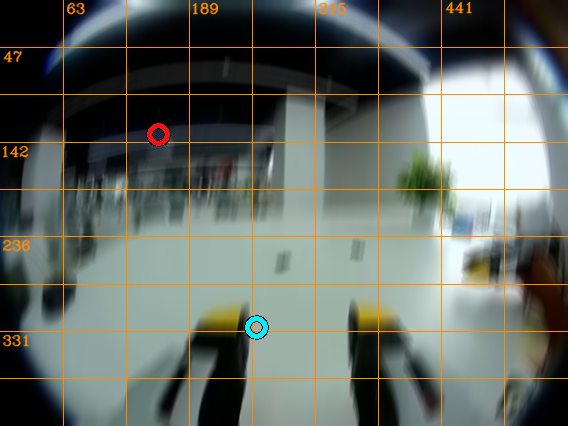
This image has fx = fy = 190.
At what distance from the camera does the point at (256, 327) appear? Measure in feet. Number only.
0.6
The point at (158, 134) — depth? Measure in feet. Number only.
11.3
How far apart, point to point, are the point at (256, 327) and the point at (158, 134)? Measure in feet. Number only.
17.2
